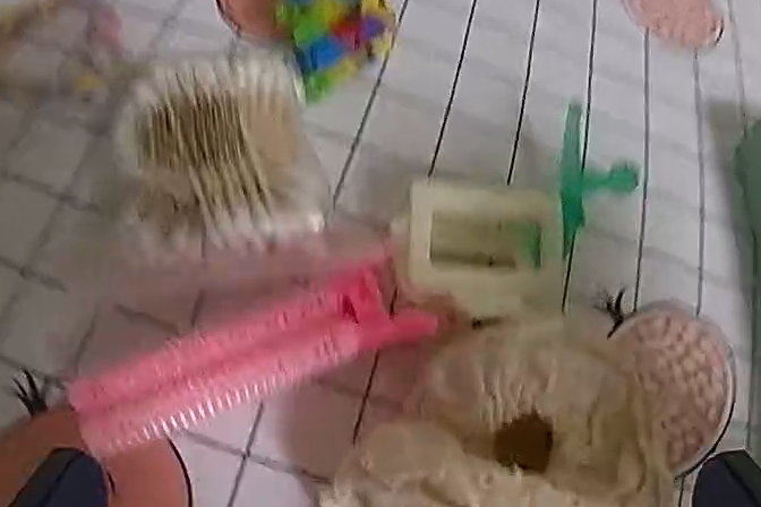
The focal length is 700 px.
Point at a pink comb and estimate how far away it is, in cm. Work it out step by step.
Pixel: (282, 345)
Opposite edges: (239, 319), (267, 394)
Size in pixels = sqrt((267 - 239)^2 + (394 - 319)^2) = 80 px
Actual size ≈ 2.2 cm
Distance from the camera = focal length * actual size / size in pixels = 700 * 2.2 / 80 = 19.3 cm
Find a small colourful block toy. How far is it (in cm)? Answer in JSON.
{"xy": [339, 23], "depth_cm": 23.4}
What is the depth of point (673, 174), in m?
0.283
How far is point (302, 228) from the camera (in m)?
0.200
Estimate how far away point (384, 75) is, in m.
0.269
